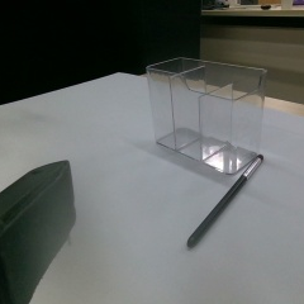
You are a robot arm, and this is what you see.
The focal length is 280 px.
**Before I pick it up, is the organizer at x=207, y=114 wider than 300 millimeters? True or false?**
false

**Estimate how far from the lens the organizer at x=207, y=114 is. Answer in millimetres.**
approx. 278 millimeters

